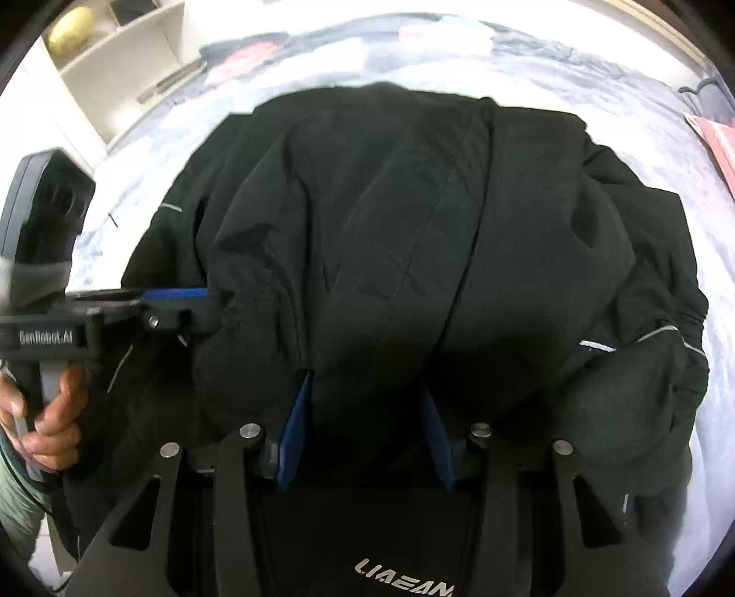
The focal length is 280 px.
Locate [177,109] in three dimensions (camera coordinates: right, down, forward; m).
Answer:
(-0.523, -0.546, 0.508)

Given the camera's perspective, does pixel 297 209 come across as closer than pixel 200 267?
Yes

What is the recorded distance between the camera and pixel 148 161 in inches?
14.71

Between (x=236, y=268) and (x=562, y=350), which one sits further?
(x=236, y=268)

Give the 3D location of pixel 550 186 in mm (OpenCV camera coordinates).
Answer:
(89, -58, 107)

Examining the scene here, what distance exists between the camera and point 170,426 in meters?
0.138

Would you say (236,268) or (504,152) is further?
(236,268)

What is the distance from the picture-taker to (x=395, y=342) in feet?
0.363

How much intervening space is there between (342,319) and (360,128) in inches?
4.19

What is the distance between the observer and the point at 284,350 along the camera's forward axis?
136mm

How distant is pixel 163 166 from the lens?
0.335m

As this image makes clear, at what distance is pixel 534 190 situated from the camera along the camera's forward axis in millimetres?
108

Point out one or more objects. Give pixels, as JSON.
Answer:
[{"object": "quilt", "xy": [598, 69]}]

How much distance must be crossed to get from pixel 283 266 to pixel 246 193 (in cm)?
5.0

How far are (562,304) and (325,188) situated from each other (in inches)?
5.02

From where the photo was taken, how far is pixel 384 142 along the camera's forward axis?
5.11 inches

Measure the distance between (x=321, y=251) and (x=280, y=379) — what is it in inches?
2.62

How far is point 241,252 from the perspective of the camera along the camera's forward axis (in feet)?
0.475
